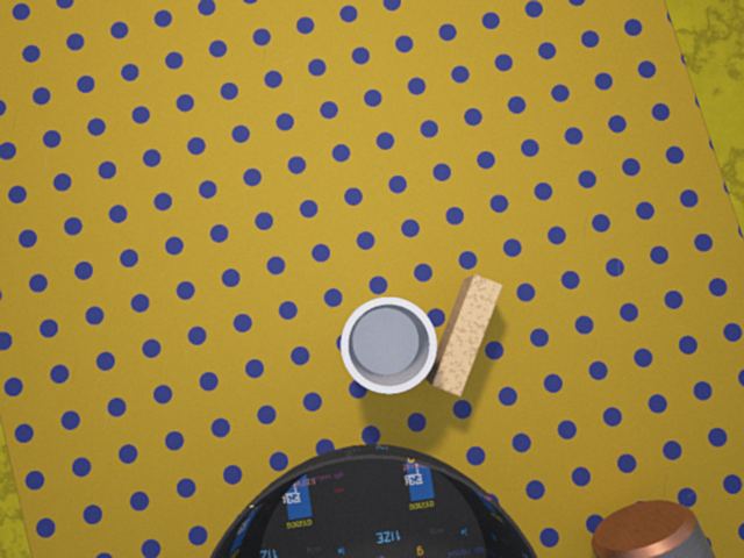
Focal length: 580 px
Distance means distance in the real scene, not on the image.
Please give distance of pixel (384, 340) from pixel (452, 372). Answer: 6.3 cm
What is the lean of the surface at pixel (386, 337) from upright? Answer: 90 degrees
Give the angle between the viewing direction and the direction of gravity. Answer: 4 degrees
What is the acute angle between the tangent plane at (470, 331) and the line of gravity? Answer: 90 degrees
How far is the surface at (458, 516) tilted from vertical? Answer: 90 degrees
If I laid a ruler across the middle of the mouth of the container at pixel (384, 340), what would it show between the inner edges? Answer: 4.7 cm
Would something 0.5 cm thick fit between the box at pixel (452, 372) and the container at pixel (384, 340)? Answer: Yes
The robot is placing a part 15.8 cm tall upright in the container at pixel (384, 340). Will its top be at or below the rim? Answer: No
